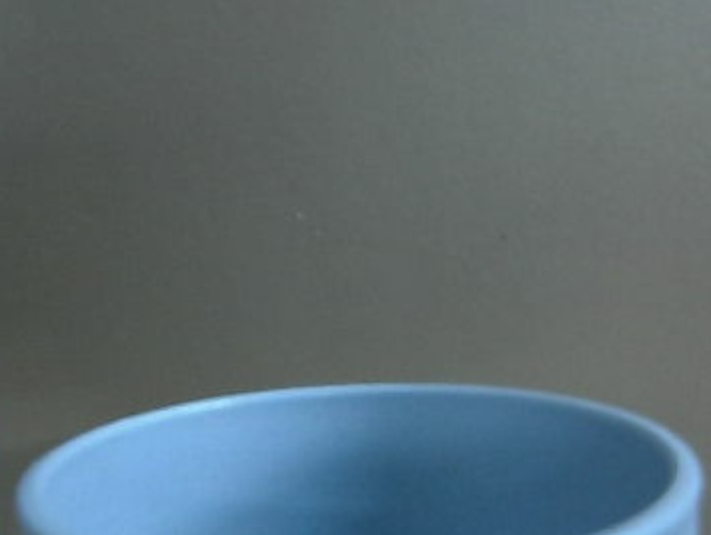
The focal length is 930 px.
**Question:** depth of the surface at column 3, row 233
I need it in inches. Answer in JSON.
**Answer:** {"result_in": 6}

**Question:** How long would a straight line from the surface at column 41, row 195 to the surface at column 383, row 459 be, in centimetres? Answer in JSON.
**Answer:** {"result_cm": 8}

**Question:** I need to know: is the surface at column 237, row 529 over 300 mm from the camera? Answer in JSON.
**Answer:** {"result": false}

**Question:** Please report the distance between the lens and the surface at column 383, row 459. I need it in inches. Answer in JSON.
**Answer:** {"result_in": 7}

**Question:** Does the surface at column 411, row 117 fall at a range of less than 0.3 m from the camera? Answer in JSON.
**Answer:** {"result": true}

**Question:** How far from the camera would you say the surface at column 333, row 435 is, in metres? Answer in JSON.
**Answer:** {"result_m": 0.17}

